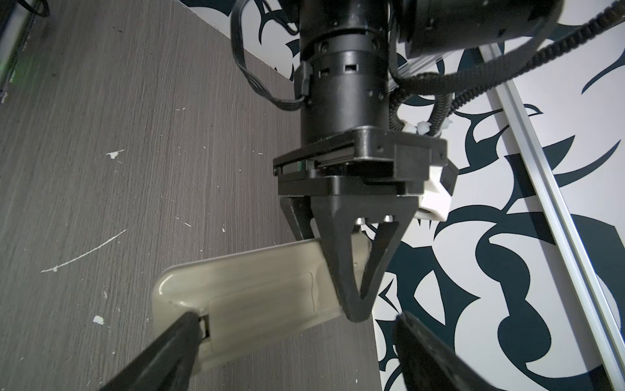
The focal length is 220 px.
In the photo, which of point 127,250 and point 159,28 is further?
point 159,28

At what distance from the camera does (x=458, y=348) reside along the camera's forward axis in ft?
1.637

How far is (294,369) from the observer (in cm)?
40.4

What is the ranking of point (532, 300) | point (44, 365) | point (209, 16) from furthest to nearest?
1. point (209, 16)
2. point (532, 300)
3. point (44, 365)

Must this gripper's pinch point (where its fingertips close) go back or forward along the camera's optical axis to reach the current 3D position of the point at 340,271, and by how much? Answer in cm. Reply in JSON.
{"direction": "forward", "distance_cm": 2.9}

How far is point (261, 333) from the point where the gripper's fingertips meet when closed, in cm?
2.9

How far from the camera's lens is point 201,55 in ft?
1.420

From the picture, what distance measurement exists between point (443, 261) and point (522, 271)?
13.8cm

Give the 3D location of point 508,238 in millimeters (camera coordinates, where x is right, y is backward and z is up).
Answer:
(454, -470, -81)

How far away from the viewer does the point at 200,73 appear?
42.1cm

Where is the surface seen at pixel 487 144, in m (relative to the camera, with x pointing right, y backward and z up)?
(0.452, -0.520, 0.119)

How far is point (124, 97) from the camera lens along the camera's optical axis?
0.323 metres

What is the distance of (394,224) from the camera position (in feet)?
0.442

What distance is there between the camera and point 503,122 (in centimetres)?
50.5

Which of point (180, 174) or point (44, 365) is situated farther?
point (180, 174)

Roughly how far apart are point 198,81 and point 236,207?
236mm

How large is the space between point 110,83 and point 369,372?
75.8cm

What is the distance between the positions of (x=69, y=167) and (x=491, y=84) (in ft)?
1.317

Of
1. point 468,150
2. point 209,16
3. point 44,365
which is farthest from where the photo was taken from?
point 468,150

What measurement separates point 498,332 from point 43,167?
80.1cm

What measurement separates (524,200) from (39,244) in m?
0.790

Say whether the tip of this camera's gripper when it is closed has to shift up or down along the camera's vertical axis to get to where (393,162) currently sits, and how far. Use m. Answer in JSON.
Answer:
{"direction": "up", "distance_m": 0.066}

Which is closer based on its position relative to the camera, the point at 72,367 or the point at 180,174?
the point at 72,367

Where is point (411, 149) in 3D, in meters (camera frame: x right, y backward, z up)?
(0.054, -0.103, 0.022)

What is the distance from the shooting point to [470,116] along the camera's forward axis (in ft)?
1.819

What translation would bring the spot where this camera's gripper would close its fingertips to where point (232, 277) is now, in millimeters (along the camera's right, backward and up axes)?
(-31, -14, 14)

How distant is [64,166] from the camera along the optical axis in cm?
26.2
